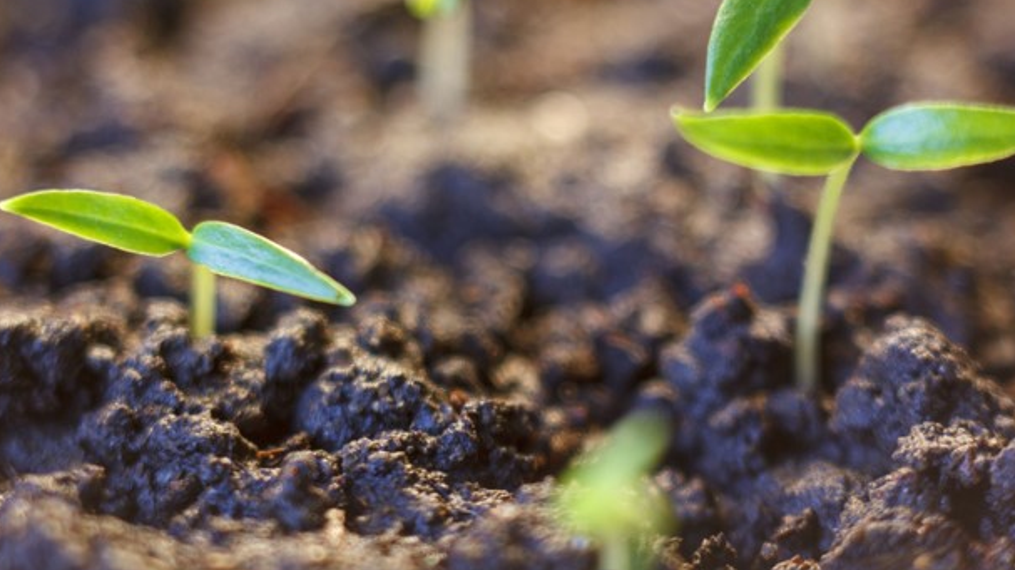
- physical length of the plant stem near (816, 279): 19 millimetres
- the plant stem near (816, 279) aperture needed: 2 millimetres
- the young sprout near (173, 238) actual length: 29 millimetres
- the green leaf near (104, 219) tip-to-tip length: 15 millimetres
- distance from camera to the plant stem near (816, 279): 154 millimetres
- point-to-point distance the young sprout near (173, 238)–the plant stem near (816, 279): 55 millimetres
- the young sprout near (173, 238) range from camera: 144 millimetres
